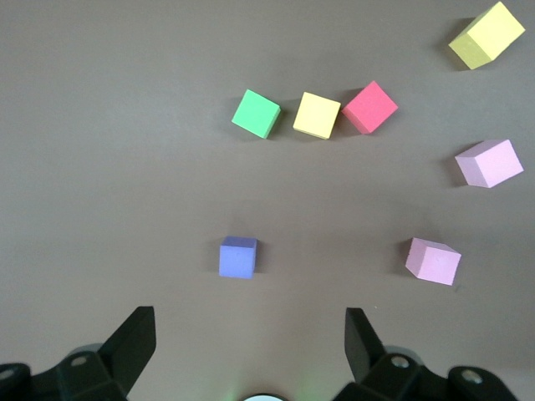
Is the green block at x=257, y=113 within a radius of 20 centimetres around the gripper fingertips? no
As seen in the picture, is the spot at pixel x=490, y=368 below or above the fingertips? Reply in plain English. In the picture, the spot at pixel x=490, y=368 is below the fingertips.
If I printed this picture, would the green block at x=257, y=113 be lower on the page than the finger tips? No.
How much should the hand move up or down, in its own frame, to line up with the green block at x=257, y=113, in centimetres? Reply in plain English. The TCP, moving up or down in the gripper's frame to center on the green block at x=257, y=113, needs to go 18.0 centimetres up.
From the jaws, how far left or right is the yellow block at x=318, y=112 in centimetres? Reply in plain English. Centering the tool tip on the yellow block at x=318, y=112 calls for a sideways translation of 9.0 centimetres right.
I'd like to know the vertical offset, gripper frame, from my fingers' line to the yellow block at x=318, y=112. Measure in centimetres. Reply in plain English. Looking through the wrist camera, the vertical separation between the gripper's forward line and the yellow block at x=318, y=112 is 18.1 centimetres up.
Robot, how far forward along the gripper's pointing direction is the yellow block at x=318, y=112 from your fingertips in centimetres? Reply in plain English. Looking down the gripper's axis, the fingertips are behind the yellow block at x=318, y=112 by 38.8 centimetres.
